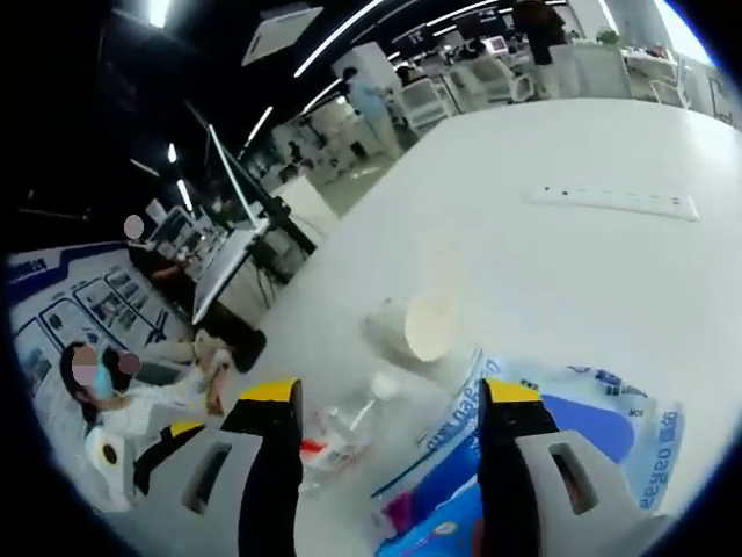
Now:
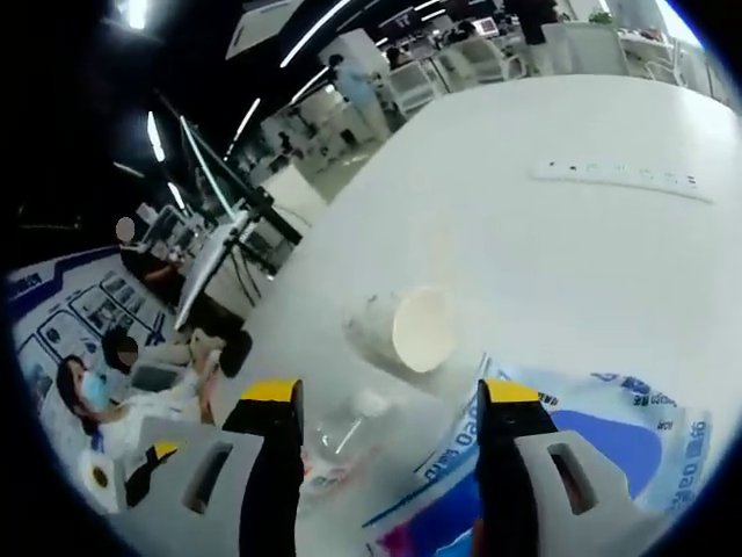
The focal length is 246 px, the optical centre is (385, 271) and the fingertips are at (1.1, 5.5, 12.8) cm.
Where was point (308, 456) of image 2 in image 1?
[326, 433]
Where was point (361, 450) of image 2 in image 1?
[371, 428]
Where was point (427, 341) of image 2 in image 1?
[433, 336]
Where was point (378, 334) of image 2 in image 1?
[392, 328]
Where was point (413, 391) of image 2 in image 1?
[418, 378]
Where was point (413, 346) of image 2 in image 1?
[422, 340]
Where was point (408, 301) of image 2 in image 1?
[417, 303]
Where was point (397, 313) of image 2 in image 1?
[408, 313]
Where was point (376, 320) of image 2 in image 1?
[390, 318]
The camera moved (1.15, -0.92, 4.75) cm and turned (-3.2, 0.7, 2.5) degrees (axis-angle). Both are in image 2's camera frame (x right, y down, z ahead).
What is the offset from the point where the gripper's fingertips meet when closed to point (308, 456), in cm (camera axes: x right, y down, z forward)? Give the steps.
Same point in image 1: (326, 433)
Lens distortion: too large to triangulate
Depth by eye ≈ 14.3 cm
Right of the camera ≈ -5.9 cm
Down from the camera ≈ 14.3 cm
Offset = (right, down, depth) - fingertips = (-5.9, 14.3, 14.3) - (1.1, 5.5, 12.8) = (-7.0, 8.8, 1.5) cm
Would closing now pinch that exact spot? no
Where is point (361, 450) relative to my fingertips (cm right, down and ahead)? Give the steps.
Same point in image 1: (371, 428)
Lens distortion: too large to triangulate
Depth by eye ≈ 18.0 cm
Right of the camera ≈ -2.2 cm
Down from the camera ≈ 16.4 cm
Offset = (right, down, depth) - fingertips = (-2.2, 16.4, 18.0) - (1.1, 5.5, 12.8) = (-3.3, 10.9, 5.2) cm
Would closing now pinch that exact spot? no
